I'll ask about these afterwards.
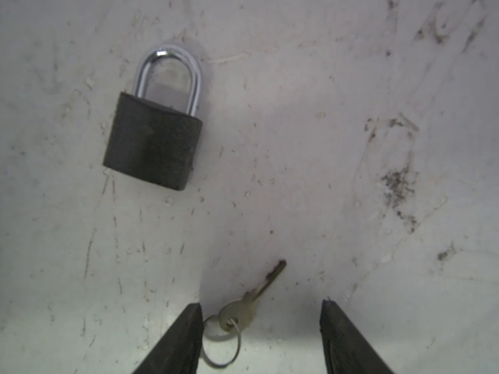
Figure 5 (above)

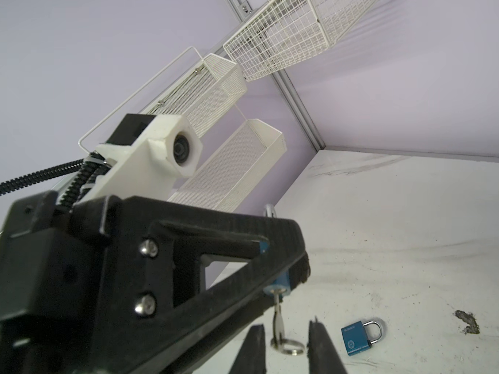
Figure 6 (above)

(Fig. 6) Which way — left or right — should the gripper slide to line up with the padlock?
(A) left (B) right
(B) right
